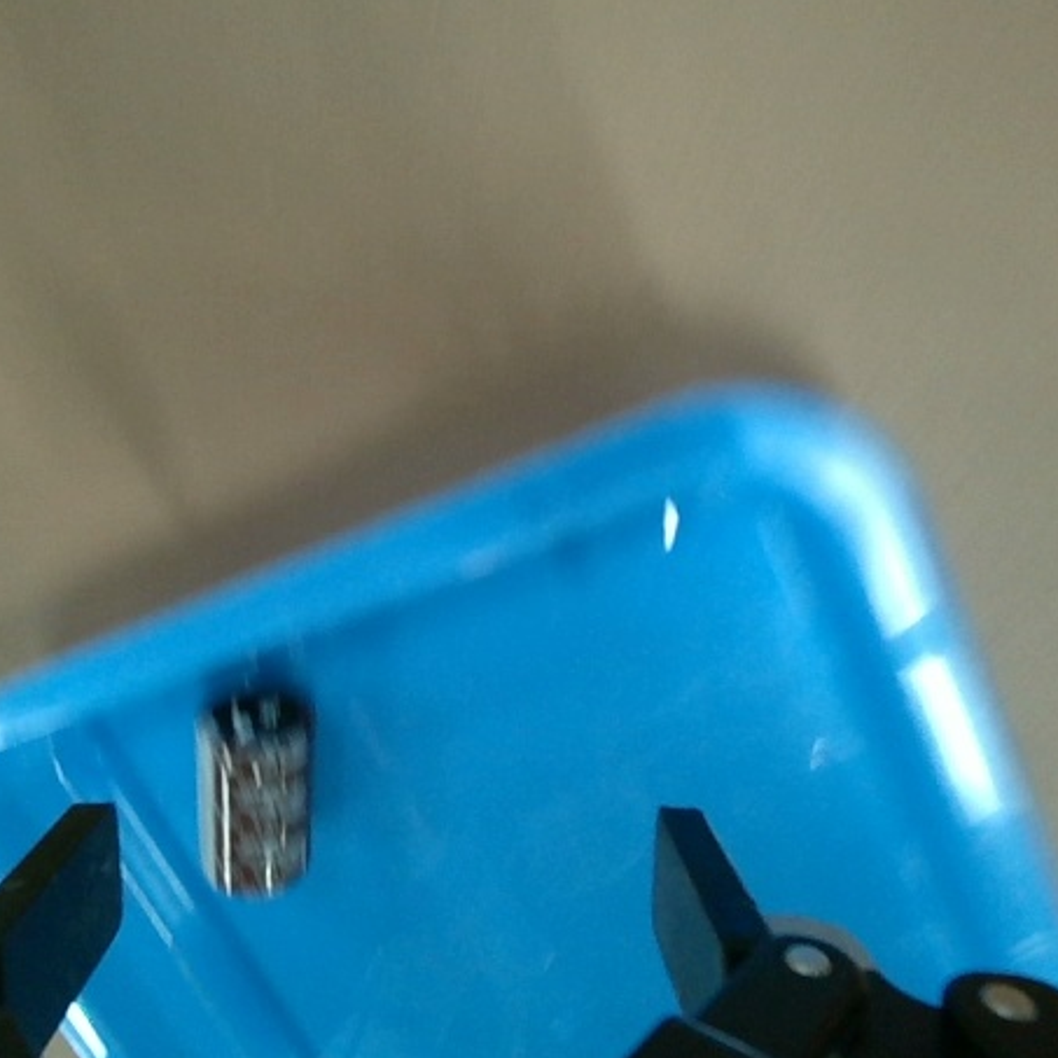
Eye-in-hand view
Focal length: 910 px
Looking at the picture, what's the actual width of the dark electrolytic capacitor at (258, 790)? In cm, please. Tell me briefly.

I'd say 3.0 cm.

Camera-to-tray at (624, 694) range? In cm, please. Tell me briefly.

22.4 cm.

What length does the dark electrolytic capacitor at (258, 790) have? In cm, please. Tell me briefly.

Somewhere around 5.7 cm.

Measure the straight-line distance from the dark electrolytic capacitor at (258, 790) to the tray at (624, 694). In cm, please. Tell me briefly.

I'd say 9.7 cm.

